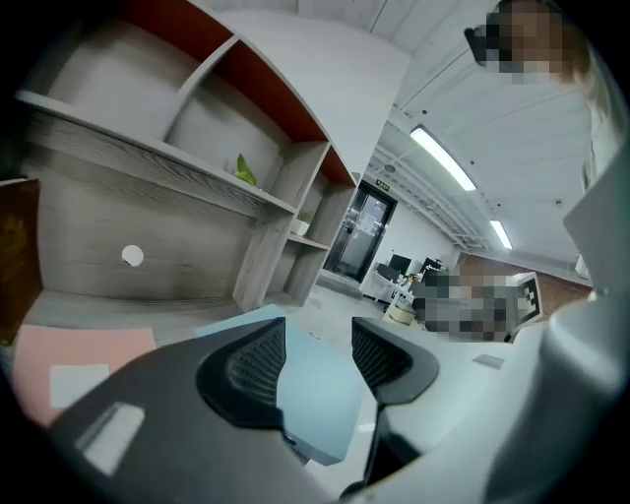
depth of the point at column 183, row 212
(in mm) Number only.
261
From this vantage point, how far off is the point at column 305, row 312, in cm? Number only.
57.4
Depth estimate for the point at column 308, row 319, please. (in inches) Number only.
21.1
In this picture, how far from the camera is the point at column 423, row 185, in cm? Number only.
241.2
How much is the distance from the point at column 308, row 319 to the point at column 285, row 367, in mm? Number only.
309
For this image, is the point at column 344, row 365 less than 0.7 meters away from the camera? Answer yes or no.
yes
